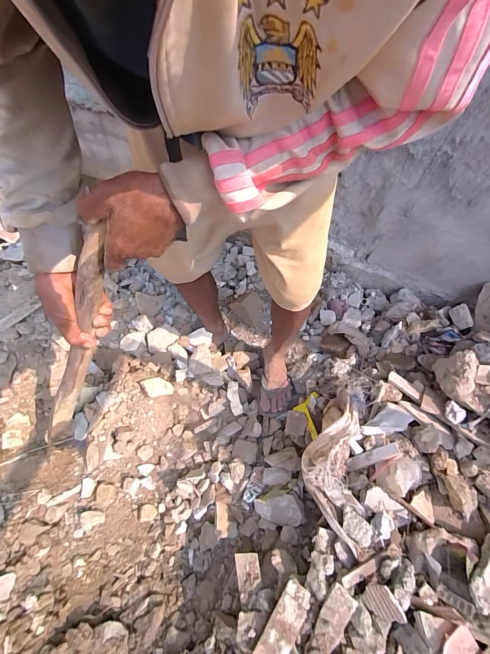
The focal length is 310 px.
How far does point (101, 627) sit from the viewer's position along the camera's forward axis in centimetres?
64.4

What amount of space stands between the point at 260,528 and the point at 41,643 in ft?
1.600

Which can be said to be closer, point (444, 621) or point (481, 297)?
point (444, 621)

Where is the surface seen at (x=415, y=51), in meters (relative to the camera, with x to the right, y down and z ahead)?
(0.111, -0.179, 0.198)

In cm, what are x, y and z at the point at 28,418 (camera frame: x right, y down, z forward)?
(-64.1, 27.0, 90.5)

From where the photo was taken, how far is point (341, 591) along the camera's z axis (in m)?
0.565

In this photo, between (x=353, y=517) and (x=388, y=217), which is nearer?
(x=353, y=517)

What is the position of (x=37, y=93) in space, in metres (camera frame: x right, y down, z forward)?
(-0.224, -0.251, 0.329)

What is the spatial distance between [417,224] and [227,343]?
0.718 meters

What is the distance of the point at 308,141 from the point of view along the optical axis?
0.287m

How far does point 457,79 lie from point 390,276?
3.115 ft

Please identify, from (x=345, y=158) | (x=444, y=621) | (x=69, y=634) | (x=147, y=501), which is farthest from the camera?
(x=147, y=501)

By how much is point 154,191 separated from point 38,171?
0.574ft

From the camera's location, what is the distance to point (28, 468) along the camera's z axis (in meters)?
0.845

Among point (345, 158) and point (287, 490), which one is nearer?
point (345, 158)

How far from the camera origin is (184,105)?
0.203 metres

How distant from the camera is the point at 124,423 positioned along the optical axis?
0.757 meters

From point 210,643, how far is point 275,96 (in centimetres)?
89.8

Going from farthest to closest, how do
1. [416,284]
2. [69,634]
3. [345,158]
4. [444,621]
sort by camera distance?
1. [416,284]
2. [69,634]
3. [444,621]
4. [345,158]

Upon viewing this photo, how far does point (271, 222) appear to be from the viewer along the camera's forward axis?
53.3cm

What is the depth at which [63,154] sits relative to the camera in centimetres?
36.8

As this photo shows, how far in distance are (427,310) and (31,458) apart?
1285mm

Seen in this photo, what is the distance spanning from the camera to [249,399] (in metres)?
1.032
